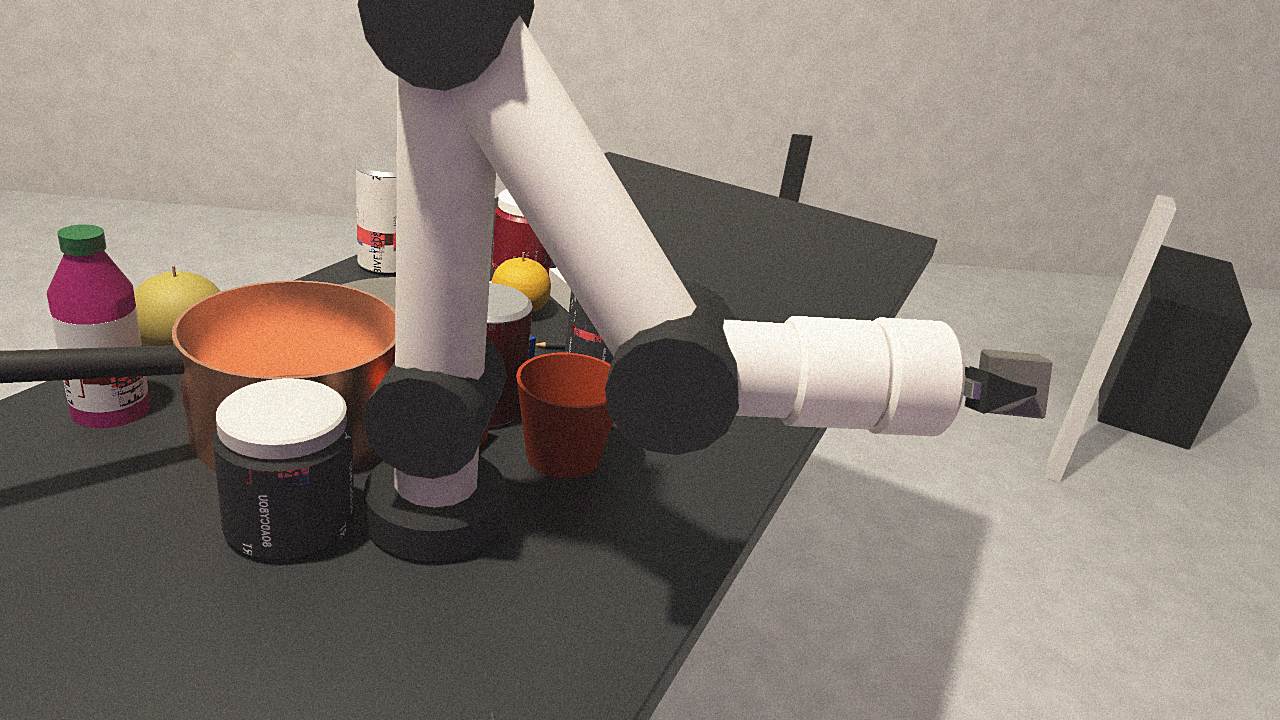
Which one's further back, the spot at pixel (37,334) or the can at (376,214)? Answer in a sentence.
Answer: Of the pair the spot at pixel (37,334) and the can at (376,214), the one farther out is the spot at pixel (37,334).
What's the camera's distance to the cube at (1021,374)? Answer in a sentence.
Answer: The distance from the camera to the cube at (1021,374) is 57.1 cm.
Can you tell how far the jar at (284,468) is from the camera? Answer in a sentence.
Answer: The estimated depth of the jar at (284,468) from the camera is 58.6 cm.
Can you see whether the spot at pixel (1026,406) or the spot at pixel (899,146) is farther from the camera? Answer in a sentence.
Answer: Depth comparison of the spot at pixel (1026,406) and the spot at pixel (899,146): the farther is the spot at pixel (899,146).
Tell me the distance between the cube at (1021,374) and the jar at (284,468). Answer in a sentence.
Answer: The distance separating the cube at (1021,374) and the jar at (284,468) is roughly 47.2 cm.
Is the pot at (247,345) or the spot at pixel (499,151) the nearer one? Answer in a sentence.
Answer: Between the spot at pixel (499,151) and the pot at (247,345), the nearer to the camera turns out to be the spot at pixel (499,151).
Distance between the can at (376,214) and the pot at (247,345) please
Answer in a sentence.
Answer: The estimated distance from the pot at (247,345) to the can at (376,214) is 26.9 cm.
